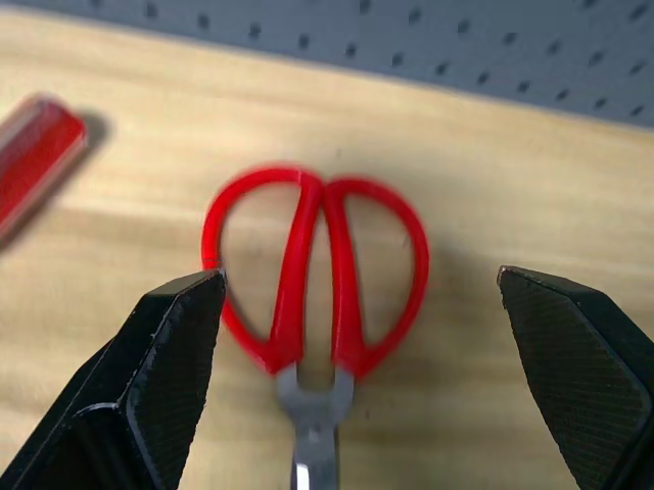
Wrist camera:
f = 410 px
**Does the red-handled scissors at (315, 275) appear deeper in the image than the point at (399, 116)? Write 1 for yes and 0 for no.**
0

**Determine whether the point at (164, 274) is positioned at a distance of less than 8 cm from the camera. Write 1 for yes and 0 for no.**
0

**Is distance camera to the point at (202, 298) smaller than 4 cm? Write 1 for yes and 0 for no.**
0

**Guess how far the point at (24, 357) is from the lens. Measure in cm.**
About 13.0 cm.

**Which one's further back, the point at (339, 435) or the point at (180, 183)?**
The point at (180, 183).

**What distance is the point at (371, 181) from the camera at? Measure in cm.**
About 17.8 cm.

